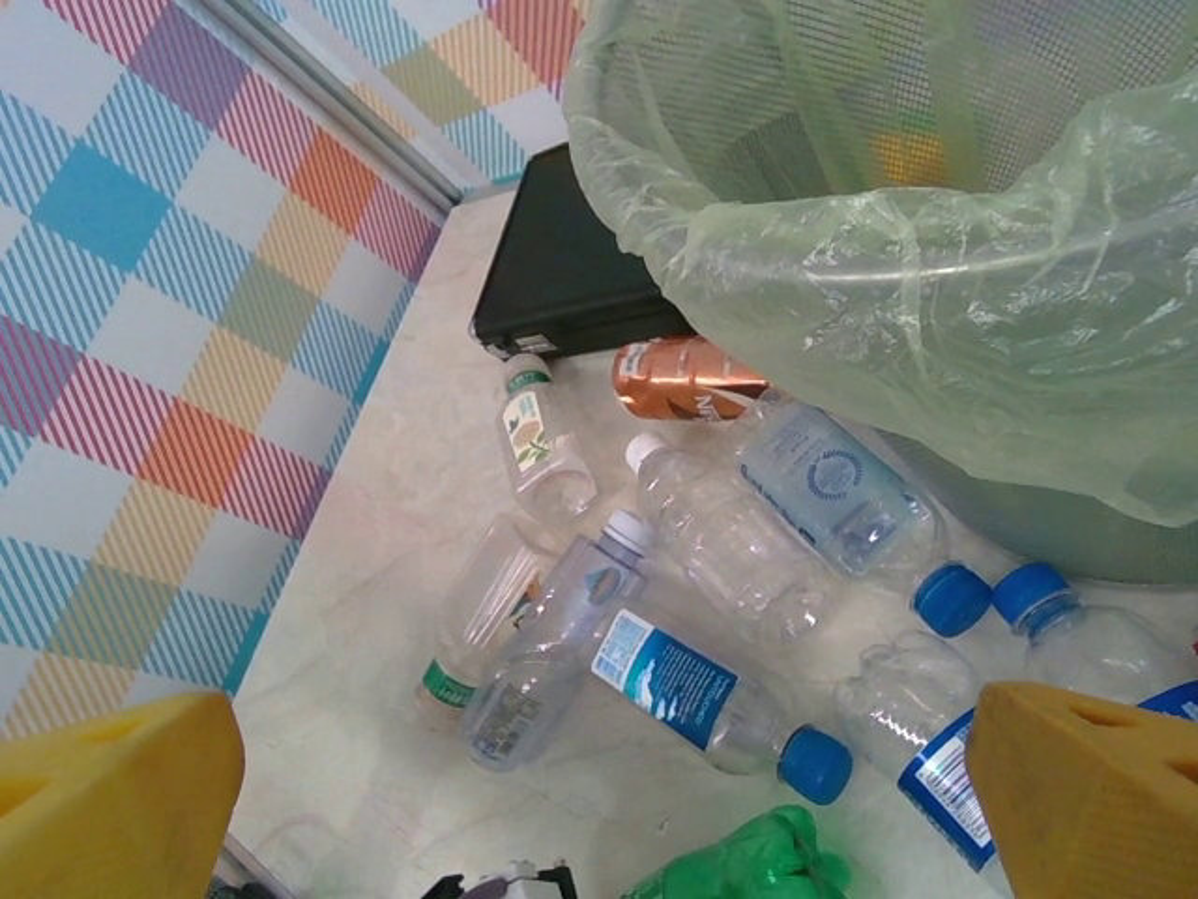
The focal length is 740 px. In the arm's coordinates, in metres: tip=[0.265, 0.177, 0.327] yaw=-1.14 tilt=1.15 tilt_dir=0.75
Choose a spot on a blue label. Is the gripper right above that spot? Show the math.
Blue label: pixel (656, 669)
Spot straight below the gripper: (1029, 873)
Error right in the picture: about -0.145 m
Error up in the picture: about 0.099 m
Picture right, in the arm's axes = (cos(yaw), sin(yaw)) = (cos(-1.14), sin(-1.14)) = (0.418, -0.909)
Picture up, in the arm's axes = (-sin(yaw), cos(yaw)) = (0.909, 0.418)
Move = error right * picture right + error up * picture up = -0.145 * (0.418, -0.909) + 0.099 * (0.909, 0.418) = (0.029, 0.173) m
New position = tip + move = (0.265, 0.177) + (0.029, 0.173) = (0.294, 0.350) m
Distance to move = sqrt(0.029^2 + 0.173^2) = 0.175 m
Lined up (within 0.02 m)? 0.175 >= 0.02, so no
